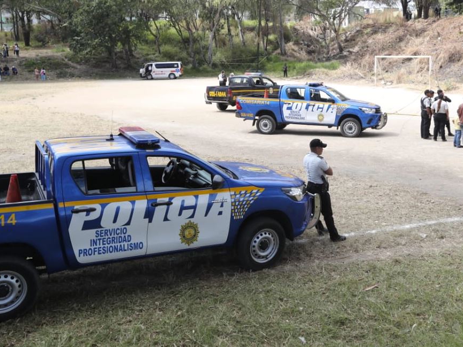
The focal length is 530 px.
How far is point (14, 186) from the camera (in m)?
6.016
